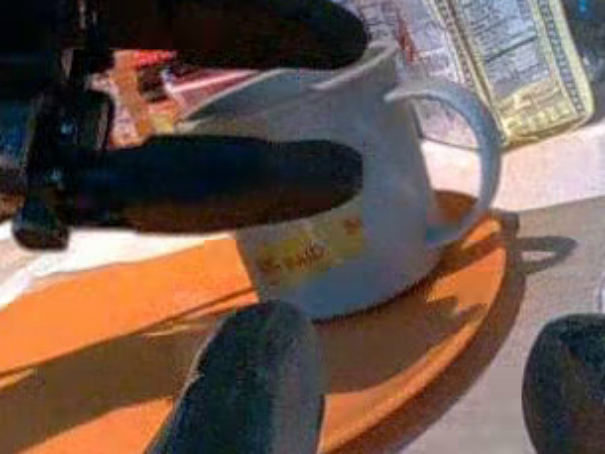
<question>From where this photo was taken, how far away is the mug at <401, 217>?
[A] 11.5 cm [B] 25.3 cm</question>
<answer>B</answer>
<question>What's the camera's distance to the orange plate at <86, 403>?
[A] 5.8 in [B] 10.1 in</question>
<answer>B</answer>
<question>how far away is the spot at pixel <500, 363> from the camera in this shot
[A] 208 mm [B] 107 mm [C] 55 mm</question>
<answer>A</answer>
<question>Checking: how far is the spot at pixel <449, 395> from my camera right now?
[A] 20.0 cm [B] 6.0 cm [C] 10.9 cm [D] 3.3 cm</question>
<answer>A</answer>
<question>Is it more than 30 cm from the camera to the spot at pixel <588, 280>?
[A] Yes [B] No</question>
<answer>B</answer>
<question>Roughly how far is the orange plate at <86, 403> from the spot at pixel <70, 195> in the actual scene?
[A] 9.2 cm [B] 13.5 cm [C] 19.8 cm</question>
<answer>A</answer>
